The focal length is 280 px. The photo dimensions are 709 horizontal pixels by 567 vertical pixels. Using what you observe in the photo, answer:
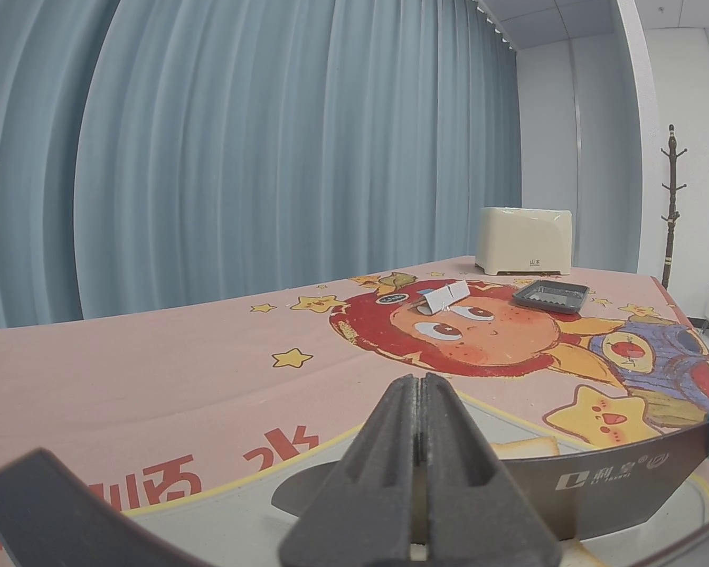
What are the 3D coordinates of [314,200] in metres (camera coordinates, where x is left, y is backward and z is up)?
(0.160, -1.031, 0.314)

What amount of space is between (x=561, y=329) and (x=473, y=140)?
1.871 meters

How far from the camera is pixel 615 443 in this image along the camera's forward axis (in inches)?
4.34

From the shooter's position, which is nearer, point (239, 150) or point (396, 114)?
point (239, 150)

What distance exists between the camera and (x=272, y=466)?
13.7 centimetres

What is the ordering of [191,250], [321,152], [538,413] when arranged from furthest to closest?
[321,152], [191,250], [538,413]

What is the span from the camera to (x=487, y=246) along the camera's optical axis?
0.580 m

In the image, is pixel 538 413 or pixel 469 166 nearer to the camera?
pixel 538 413

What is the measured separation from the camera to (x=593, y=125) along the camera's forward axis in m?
1.694

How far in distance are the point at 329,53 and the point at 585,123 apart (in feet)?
8.361

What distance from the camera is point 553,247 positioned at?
53.1 centimetres

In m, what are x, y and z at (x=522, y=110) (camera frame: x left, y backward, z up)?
(-1.770, -2.215, 1.851)

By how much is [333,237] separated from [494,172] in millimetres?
1660

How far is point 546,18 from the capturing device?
139.5 cm

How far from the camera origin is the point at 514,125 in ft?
7.146

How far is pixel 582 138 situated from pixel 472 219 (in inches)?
63.32

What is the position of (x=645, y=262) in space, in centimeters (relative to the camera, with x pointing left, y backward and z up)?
(-155.4, -96.7, 4.8)

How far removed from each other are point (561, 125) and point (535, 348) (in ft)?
9.828

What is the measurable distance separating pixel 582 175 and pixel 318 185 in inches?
100.59

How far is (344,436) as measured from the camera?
0.527 feet

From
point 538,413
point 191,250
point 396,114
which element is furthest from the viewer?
point 396,114

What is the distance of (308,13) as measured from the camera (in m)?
0.794
